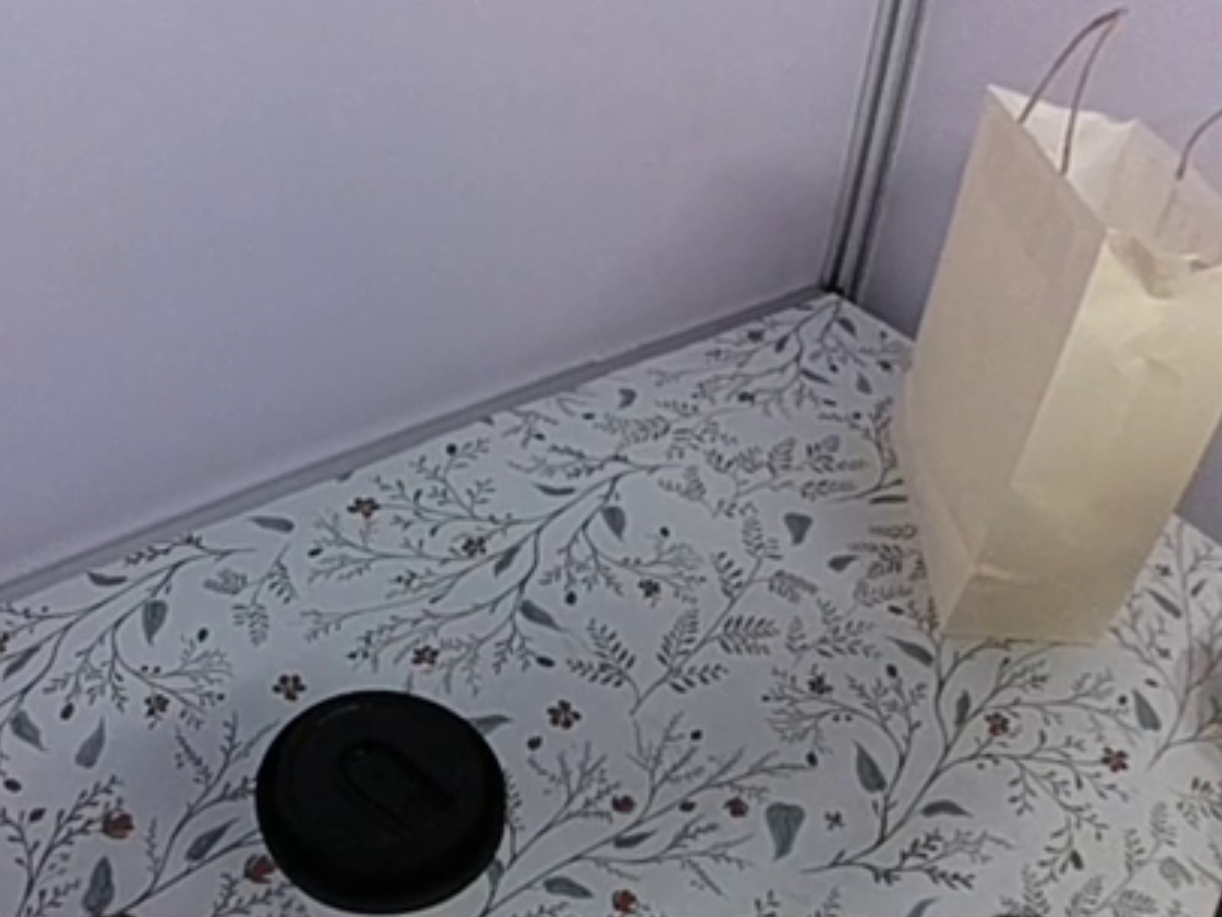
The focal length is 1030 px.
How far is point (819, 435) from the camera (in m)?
0.73
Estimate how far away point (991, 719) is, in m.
0.53
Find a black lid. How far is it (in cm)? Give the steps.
Location: (378, 788)
Opposite edges: (257, 802), (505, 802)
Apparent size = 505 - 257 = 248 px
Real size ~ 8.5 cm
Depth = focal length * real size / apparent size = 1030 * 8.5 / 248 = 35.3 cm
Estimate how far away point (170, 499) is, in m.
0.61
